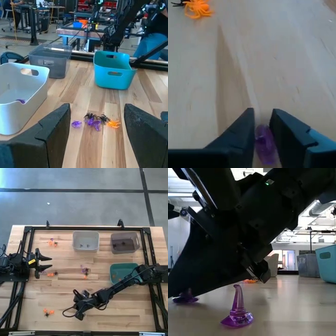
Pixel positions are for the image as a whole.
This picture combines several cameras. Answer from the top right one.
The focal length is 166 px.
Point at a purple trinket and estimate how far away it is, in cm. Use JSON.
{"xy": [264, 143], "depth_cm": 9.7}
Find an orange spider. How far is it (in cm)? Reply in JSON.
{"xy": [197, 7], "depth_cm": 16.0}
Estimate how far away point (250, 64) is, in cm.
12.3
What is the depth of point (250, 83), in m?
0.118
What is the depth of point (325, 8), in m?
0.117
